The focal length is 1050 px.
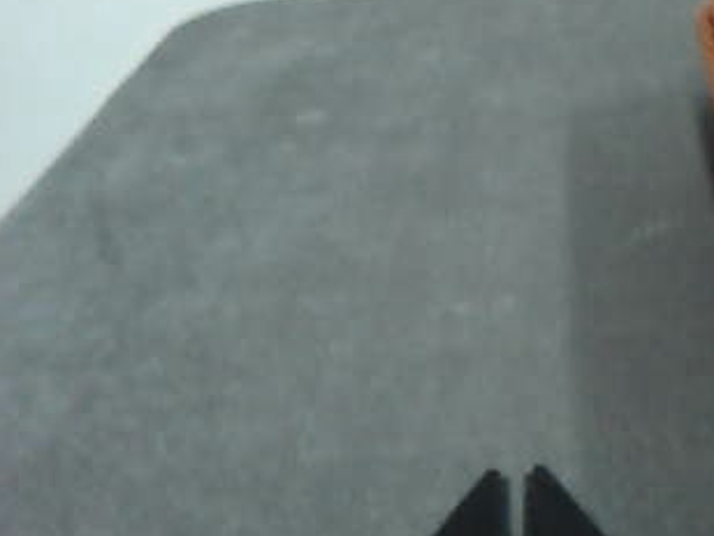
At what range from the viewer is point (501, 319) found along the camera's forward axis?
36.3 cm

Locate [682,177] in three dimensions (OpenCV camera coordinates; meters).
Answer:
(0.132, -0.037, 0.416)

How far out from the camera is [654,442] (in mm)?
295

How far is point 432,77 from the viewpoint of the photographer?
1.851 ft

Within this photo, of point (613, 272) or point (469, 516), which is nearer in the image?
point (469, 516)

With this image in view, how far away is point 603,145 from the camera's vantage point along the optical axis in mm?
455

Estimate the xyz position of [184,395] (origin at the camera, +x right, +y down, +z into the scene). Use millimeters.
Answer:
(-57, 43, 367)

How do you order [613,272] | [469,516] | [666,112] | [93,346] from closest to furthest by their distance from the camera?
[469,516] < [613,272] < [93,346] < [666,112]

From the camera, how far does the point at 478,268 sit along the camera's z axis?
394 mm

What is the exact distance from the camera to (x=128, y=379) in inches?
15.11

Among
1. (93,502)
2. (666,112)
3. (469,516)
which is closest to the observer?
(469,516)

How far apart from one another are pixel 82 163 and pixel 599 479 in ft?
1.17

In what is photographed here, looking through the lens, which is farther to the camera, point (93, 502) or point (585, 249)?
point (585, 249)

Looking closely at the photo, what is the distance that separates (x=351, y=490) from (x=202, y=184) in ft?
0.77

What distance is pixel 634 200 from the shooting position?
0.41 metres

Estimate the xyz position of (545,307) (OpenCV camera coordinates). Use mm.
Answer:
(65, 14, 362)

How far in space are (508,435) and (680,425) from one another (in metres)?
0.05

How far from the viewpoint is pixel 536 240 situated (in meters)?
0.40

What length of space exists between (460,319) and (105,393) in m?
0.12

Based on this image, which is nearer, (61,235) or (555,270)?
(555,270)

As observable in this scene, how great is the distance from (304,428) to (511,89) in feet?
0.84

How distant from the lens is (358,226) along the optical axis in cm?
44.1

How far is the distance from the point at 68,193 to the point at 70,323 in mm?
122
